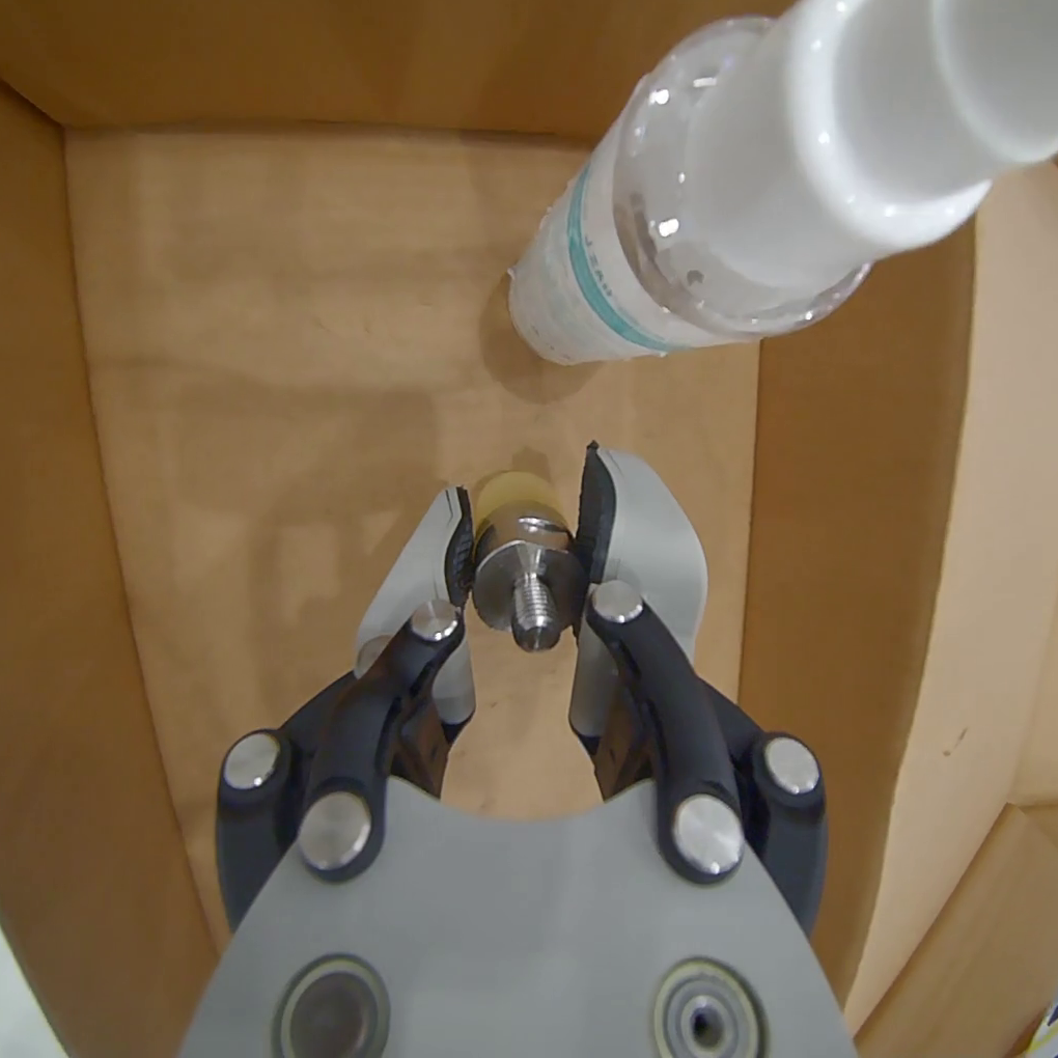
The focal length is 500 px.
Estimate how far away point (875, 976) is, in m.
0.162
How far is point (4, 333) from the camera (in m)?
0.101
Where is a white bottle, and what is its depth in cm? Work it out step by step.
Position in the image: (784, 155)
Edges: (789, 11), (929, 243)
Size in pixels = √((929 - 789)² + (243 - 11)²) = 271 px
True size ≈ 2.5 cm
Distance = focal length × true size / size in pixels = 500 × 2.5 / 271 = 4.6 cm
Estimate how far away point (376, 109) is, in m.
0.123
